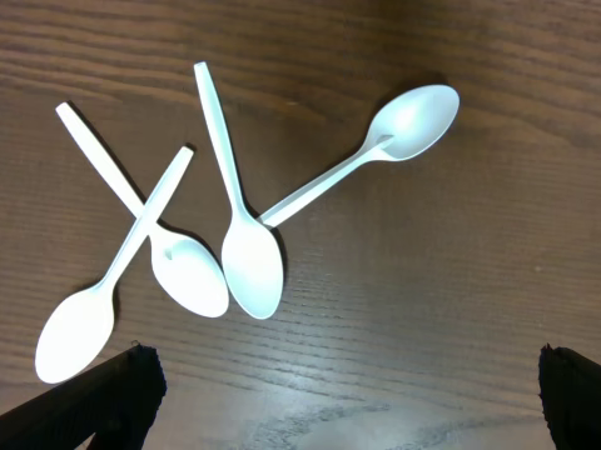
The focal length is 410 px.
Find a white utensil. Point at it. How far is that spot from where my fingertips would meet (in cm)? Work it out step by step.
Where the fingertips would meet: pixel (342, 369), depth ≈ 9.5 cm
White utensil: pixel (77, 329), depth ≈ 25.6 cm
Forward = object depth − fingertip depth = 25.6 − 9.5 = 16.1 cm
Right of the fingertips ≈ -17.0 cm
Down from the fingertips ≈ 3.2 cm
Total distance = √(forward² + right² + down²) = √(16.1² + (-17.0)² + 3.2²) = 23.6 cm
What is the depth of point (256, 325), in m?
0.265
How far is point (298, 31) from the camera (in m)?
0.262
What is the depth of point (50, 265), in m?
0.262
